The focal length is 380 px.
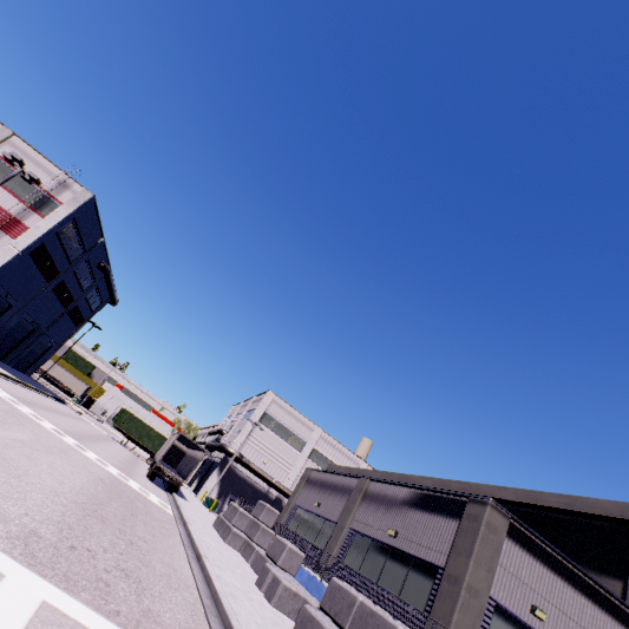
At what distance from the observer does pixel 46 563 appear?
5724 millimetres

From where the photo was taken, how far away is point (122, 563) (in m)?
7.93

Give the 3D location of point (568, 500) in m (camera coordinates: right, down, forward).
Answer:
(12.28, 9.09, 18.84)

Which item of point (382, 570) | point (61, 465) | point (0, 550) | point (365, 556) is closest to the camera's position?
point (0, 550)

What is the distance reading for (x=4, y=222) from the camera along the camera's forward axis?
2870 centimetres

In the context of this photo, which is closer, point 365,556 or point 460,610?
point 460,610

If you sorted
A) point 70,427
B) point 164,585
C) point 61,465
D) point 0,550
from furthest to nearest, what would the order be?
point 70,427 > point 61,465 > point 164,585 > point 0,550

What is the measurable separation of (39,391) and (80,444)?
20032 millimetres

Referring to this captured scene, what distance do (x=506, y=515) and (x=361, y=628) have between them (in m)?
6.10

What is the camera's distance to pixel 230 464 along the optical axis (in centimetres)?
4465

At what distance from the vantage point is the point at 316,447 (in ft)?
163

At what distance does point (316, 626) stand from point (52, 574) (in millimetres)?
7685

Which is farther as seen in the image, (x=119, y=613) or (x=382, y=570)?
(x=382, y=570)

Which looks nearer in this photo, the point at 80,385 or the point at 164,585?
the point at 164,585

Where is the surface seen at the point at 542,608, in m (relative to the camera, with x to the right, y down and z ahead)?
(7.44, 9.67, 12.69)

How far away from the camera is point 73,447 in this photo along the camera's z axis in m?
18.4

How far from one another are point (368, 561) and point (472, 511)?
579 cm

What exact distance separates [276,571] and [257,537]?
6.65 meters

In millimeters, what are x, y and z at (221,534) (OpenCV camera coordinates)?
(-5555, 13002, 22117)

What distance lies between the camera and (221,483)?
144 feet

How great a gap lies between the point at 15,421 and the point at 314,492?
17024mm

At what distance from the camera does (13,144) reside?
30697 mm

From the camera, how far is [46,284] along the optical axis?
35.4m
